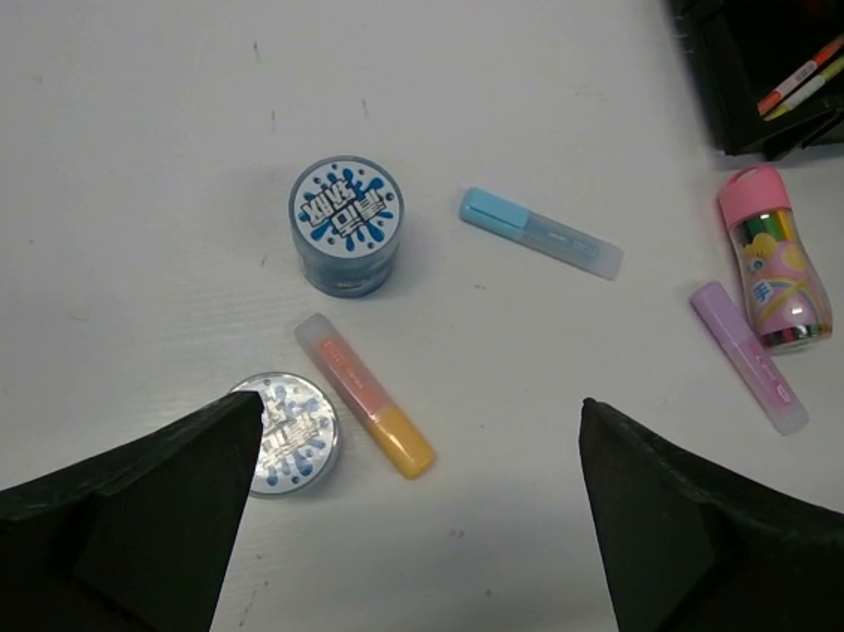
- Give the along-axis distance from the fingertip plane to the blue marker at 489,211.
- About 23.8 cm
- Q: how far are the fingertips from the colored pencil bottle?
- About 33.8 cm
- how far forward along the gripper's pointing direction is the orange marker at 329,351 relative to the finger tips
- About 14.2 cm
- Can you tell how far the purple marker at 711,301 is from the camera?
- About 40.6 cm
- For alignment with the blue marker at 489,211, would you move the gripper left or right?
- Right
